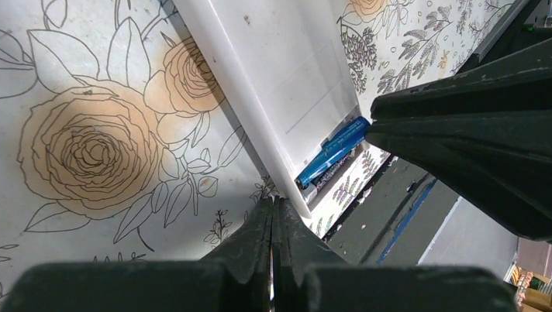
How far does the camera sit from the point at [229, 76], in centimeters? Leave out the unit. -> 11.1
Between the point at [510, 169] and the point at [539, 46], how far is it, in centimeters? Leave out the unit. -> 4.1
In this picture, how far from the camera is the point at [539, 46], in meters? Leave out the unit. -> 0.106
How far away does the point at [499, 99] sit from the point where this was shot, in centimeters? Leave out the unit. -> 11.4
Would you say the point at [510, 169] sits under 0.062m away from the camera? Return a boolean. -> False
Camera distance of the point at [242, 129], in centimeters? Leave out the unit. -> 13.4
